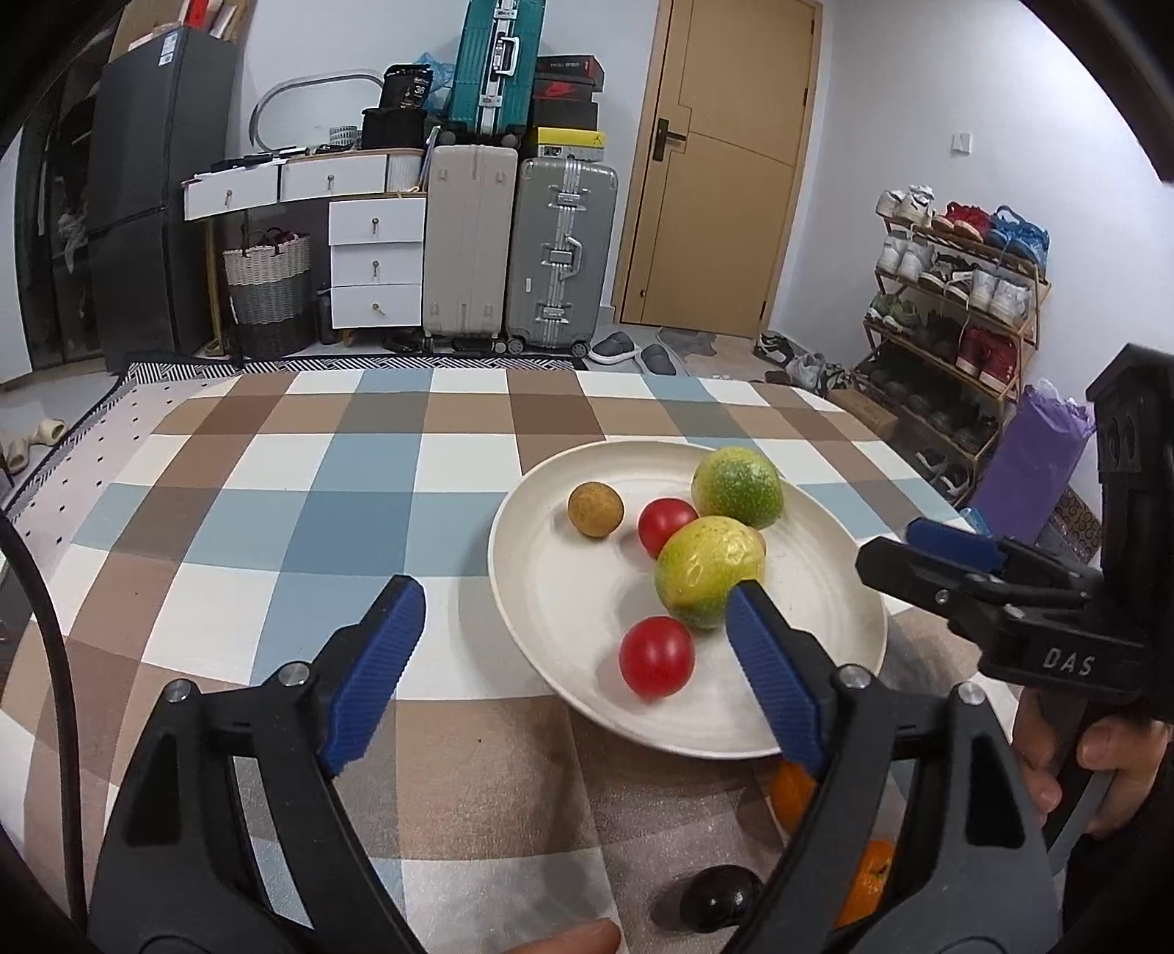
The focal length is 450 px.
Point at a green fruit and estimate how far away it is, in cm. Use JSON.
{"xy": [736, 486], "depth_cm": 26.2}
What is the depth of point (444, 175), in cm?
139.9
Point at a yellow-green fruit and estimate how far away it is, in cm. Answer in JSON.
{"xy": [709, 571], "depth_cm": 19.6}
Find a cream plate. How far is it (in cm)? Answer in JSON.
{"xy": [822, 610], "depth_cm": 23.6}
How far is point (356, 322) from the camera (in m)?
1.658
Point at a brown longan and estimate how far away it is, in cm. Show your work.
Pixel: (595, 508)
Opposite edges: (574, 488), (615, 529)
Size in the image = √((615 - 574)² + (529 - 488)²) = 58 px
Real size ≈ 3.4 cm
Depth = focal length × real size / size in the image = 450 × 3.4 / 58 = 26.4 cm
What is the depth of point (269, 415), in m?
0.345
